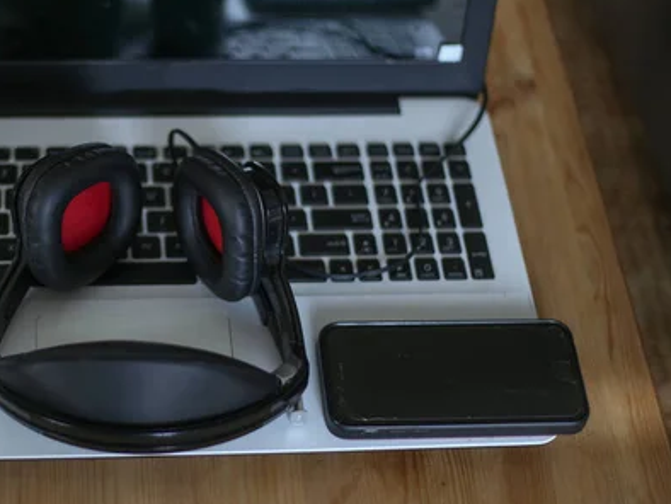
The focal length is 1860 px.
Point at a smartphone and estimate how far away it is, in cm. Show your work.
Location: (452, 378)
Edges: (319, 375), (581, 382)
Span in the image = sqrt((581 - 319)**2 + (382 - 375)**2) = 262 px
Real span ~ 14.4 cm
Depth = focal length * real span / span in the image = 1860 * 14.4 / 262 = 102.2 cm
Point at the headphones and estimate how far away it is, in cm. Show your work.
Location: (131, 372)
Edges: (84, 446), (210, 150)
Span in the image = sqrt((210 - 84)**2 + (446 - 150)**2) = 322 px
Real span ~ 17.3 cm
Depth = focal length * real span / span in the image = 1860 * 17.3 / 322 = 99.9 cm
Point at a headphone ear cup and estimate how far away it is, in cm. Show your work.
Location: (220, 223)
Edges: (200, 148), (237, 300)
Span in the image = sqrt((237 - 200)**2 + (300 - 148)**2) = 156 px
Real span ~ 8.5 cm
Depth = focal length * real span / span in the image = 1860 * 8.5 / 156 = 101.3 cm
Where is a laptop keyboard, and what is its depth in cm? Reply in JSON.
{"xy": [312, 179], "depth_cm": 111.4}
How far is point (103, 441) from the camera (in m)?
0.979
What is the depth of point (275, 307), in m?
1.042
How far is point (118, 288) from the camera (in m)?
1.068
